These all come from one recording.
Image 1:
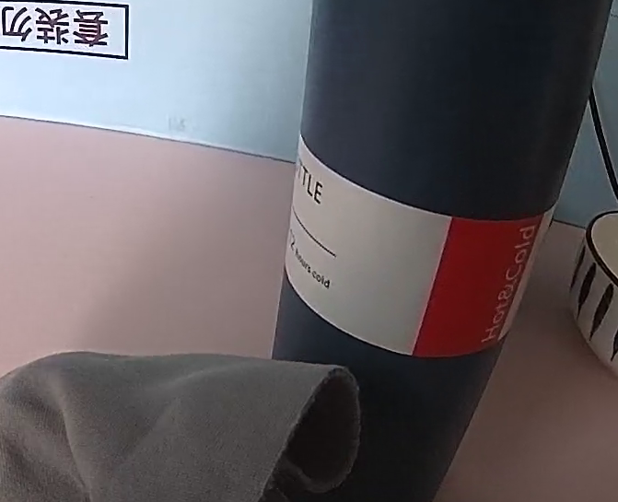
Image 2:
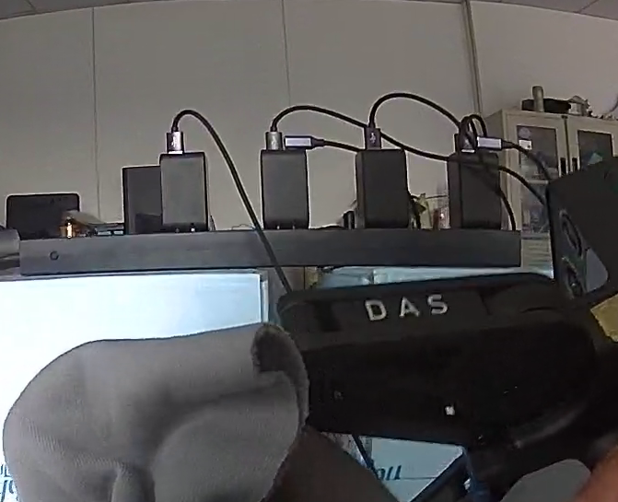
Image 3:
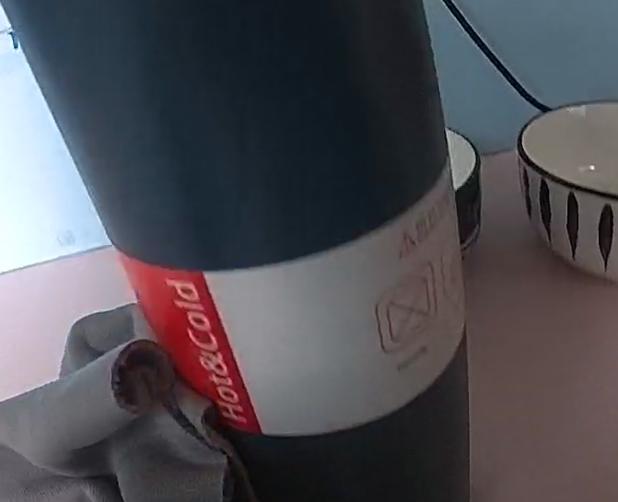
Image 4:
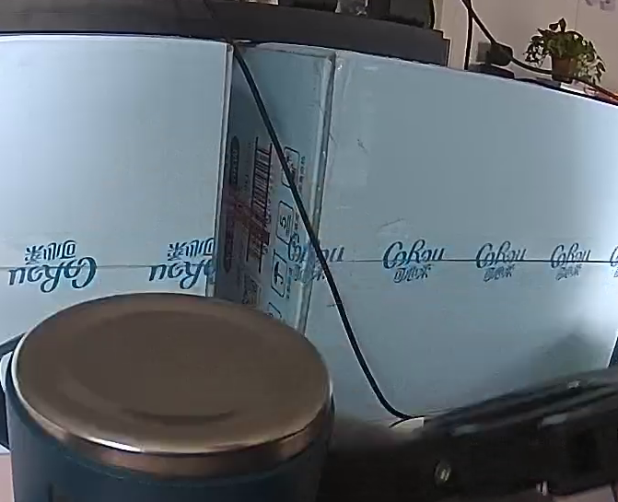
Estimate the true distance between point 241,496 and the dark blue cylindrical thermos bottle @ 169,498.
11 millimetres.
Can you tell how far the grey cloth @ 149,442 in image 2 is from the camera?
118 millimetres.
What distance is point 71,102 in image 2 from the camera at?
4032 millimetres.
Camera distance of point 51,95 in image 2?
4021 millimetres.
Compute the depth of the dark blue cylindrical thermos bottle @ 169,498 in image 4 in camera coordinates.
94 millimetres.
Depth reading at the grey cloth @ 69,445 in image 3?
113 millimetres.
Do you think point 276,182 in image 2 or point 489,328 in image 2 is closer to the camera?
Point 489,328 in image 2.
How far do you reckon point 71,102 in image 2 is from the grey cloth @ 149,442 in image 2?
4271 millimetres.
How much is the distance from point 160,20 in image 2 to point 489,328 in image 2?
4323 millimetres.
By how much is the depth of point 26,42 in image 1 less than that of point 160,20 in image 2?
3703 millimetres.
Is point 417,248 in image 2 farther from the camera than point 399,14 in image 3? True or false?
True.
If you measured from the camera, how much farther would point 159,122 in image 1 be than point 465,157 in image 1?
292 millimetres.
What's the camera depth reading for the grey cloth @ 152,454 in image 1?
122 millimetres.
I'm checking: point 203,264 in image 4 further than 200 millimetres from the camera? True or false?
True.
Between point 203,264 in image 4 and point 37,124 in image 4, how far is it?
134 millimetres.
